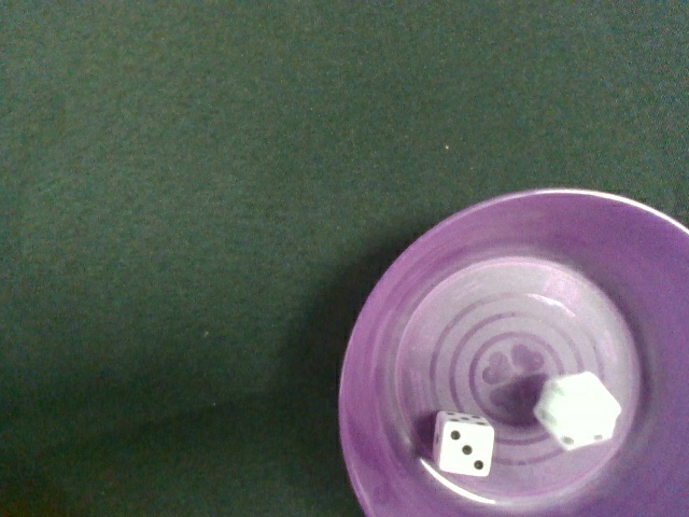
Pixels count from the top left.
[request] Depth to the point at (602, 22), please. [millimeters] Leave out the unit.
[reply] 221
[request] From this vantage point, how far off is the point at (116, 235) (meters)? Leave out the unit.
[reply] 0.223
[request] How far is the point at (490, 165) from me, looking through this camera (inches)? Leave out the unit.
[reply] 8.7
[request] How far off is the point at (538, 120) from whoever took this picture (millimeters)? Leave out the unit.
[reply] 220
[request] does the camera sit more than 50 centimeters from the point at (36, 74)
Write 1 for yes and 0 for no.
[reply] 0
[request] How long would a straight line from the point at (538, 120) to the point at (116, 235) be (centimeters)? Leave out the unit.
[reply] 14.7
